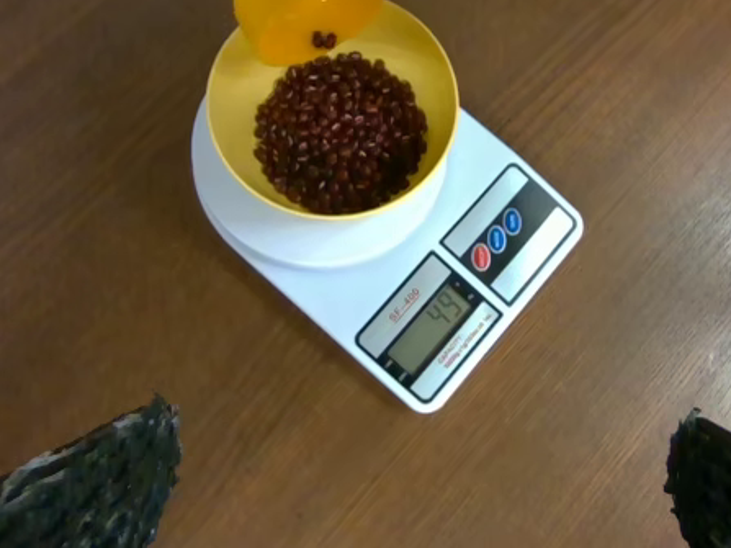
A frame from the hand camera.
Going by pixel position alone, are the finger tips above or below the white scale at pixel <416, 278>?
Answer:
Below.
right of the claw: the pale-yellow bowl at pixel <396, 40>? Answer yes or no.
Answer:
No.
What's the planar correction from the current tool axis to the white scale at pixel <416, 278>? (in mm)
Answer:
Left 9 millimeters, down 74 millimeters.
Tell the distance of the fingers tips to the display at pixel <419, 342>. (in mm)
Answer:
About 205 millimeters.
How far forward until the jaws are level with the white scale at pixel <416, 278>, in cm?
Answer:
About 19.6 centimeters.
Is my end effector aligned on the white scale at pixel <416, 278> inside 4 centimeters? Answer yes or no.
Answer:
No.
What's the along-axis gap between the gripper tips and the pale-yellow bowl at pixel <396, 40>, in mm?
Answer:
About 233 millimeters.
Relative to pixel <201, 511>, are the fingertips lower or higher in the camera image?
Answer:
Higher.
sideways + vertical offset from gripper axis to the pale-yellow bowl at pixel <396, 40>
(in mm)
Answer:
Left 19 millimeters, up 50 millimeters.
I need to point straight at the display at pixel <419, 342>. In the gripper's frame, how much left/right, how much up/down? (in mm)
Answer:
Left 7 millimeters, down 104 millimeters.
